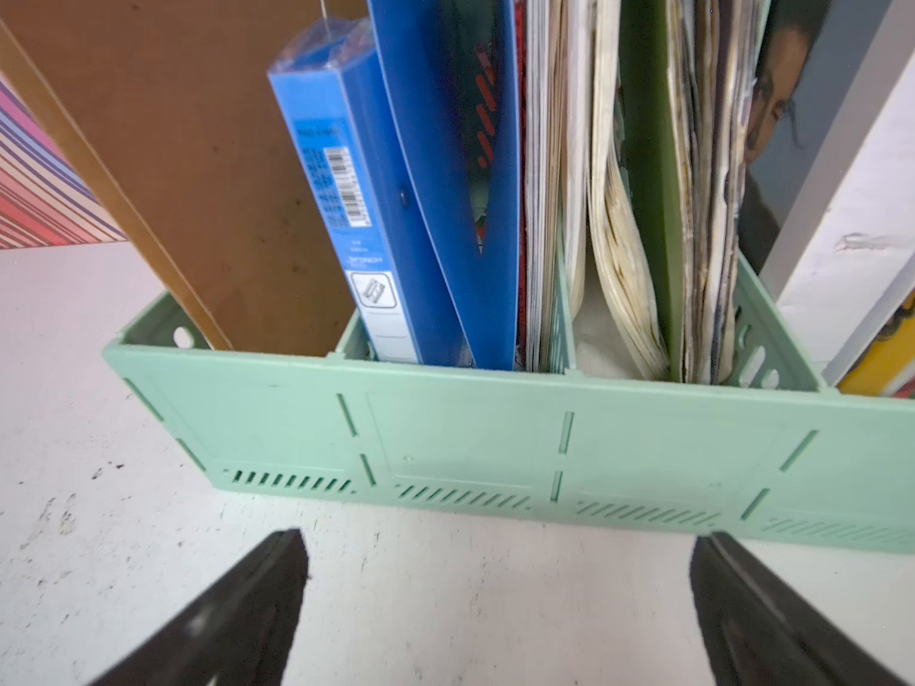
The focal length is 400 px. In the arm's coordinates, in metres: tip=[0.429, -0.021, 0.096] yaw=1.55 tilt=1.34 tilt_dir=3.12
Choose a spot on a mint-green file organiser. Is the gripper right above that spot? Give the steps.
Mint-green file organiser: pixel (573, 440)
Spot straight below the gripper: (505, 660)
Gap right in the picture ≈ 0.023 m
Gap up in the picture ≈ 0.048 m
Picture right, in the arm's axes = (cos(yaw), sin(yaw)) = (cos(1.55), sin(1.55)) = (0.021, 1.000)
Picture up, in the arm's axes = (-sin(yaw), cos(yaw)) = (-1.000, 0.021)
Move = gap right * picture right + gap up * picture up = 0.023 * (0.021, 1.000) + 0.048 * (-1.000, 0.021) = (-0.048, 0.024) m
Goal = tip + move = (0.429, -0.021) + (-0.048, 0.024) = (0.381, 0.003) m
Distance to move = sqrt((-0.048)^2 + 0.024^2) = 0.054 m
Lined up (within 0.02 m)? 0.054 >= 0.02, so no
